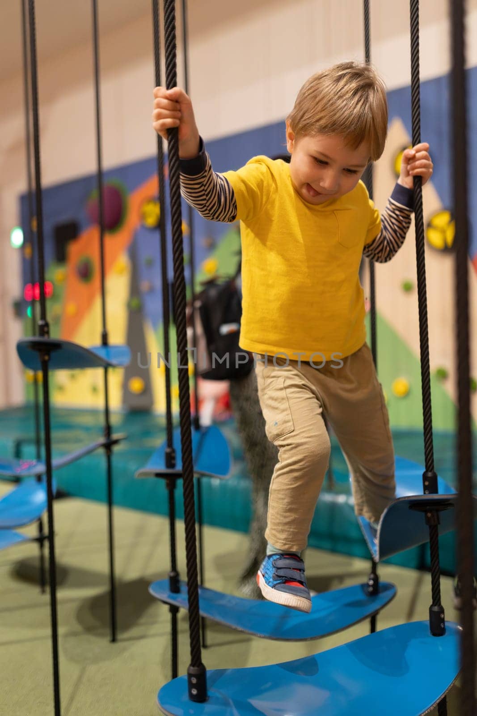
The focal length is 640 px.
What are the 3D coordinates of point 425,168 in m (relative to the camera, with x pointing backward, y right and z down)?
(-1.11, 0.32, -0.33)

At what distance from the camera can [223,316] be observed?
1.94 m

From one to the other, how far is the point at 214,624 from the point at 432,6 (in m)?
3.11

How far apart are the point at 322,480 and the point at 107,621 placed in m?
1.18

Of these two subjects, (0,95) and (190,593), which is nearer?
(190,593)

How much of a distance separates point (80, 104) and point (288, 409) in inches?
197

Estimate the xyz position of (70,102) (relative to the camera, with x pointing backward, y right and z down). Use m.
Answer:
(-5.36, -1.40, -2.13)

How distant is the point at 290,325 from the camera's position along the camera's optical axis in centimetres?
104

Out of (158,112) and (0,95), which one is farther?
(0,95)

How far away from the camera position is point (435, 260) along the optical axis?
11.3ft

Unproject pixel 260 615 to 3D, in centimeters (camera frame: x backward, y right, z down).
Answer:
(-122, 4, 49)

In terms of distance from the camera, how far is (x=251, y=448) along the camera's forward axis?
1.83 m

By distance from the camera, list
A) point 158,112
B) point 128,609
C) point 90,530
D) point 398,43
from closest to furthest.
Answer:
point 158,112, point 128,609, point 90,530, point 398,43

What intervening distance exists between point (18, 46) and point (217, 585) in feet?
15.8

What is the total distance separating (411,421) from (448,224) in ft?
3.58

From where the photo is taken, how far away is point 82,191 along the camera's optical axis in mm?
5328

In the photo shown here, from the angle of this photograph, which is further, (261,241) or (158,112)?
(261,241)

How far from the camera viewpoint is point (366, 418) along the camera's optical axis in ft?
3.60

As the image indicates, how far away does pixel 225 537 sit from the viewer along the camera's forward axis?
8.65 ft

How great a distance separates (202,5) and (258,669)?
4395 millimetres

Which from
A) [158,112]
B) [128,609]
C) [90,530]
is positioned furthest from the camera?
[90,530]

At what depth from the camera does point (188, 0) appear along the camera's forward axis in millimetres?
4422

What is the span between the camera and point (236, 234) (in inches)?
159
